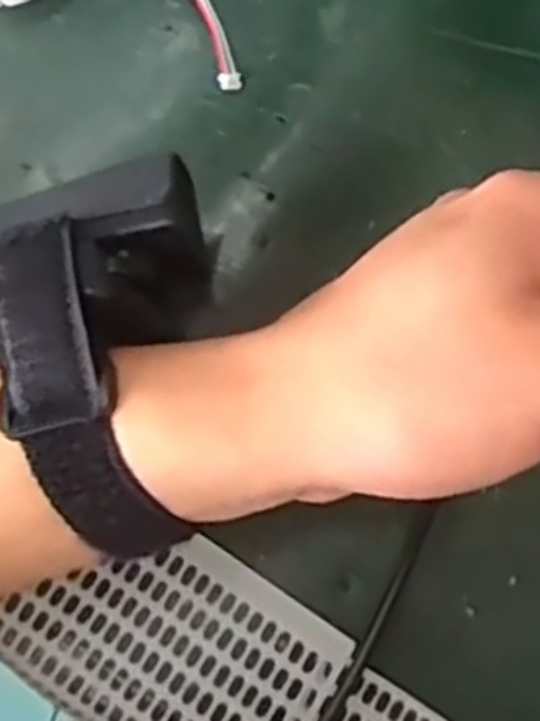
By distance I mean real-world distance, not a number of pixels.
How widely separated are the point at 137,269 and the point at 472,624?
0.442 feet

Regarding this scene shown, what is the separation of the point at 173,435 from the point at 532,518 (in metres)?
0.12

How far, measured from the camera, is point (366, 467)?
0.676 ft

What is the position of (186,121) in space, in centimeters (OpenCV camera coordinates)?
(-2.7, -7.6, 30.0)

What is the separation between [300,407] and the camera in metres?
0.21

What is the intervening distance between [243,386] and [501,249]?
0.06 meters

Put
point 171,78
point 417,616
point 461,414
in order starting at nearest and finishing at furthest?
1. point 461,414
2. point 417,616
3. point 171,78

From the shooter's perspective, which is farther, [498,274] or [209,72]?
[209,72]

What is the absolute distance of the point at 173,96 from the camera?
30.1 centimetres

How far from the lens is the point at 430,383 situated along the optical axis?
7.89 inches

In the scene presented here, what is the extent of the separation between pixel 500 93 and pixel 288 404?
0.14 meters

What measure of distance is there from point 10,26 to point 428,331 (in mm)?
194

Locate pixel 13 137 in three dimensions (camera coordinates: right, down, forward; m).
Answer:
(-0.082, -0.071, 0.305)

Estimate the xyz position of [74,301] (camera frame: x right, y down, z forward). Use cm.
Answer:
(-4.3, -1.3, 21.7)

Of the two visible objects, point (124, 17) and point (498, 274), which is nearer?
point (498, 274)

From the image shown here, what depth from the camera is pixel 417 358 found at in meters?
0.20

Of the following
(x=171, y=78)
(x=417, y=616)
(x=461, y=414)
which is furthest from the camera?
(x=171, y=78)

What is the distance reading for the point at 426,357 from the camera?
0.20 m

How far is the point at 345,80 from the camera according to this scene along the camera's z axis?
0.29 meters

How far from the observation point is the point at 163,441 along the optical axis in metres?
0.21

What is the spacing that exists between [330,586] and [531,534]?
2.26 inches

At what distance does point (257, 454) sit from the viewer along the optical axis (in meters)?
0.21

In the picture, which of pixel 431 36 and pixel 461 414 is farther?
pixel 431 36
